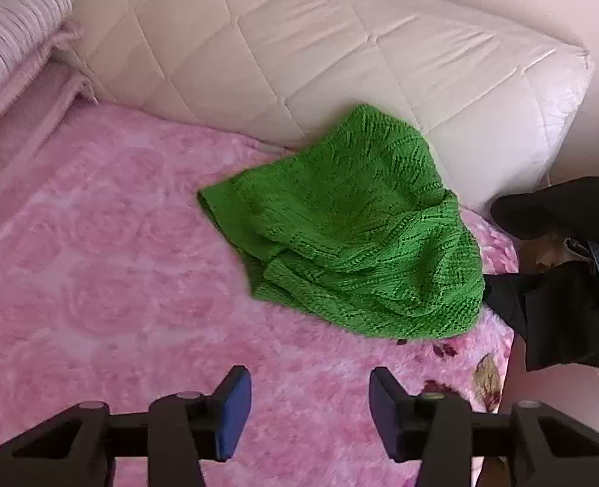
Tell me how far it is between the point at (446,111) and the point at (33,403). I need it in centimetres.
68.2 centimetres
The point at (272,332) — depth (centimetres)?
53.0 centimetres
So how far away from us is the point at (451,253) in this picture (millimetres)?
521 millimetres
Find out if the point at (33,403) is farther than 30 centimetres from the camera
yep
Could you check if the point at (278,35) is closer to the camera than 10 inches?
nope
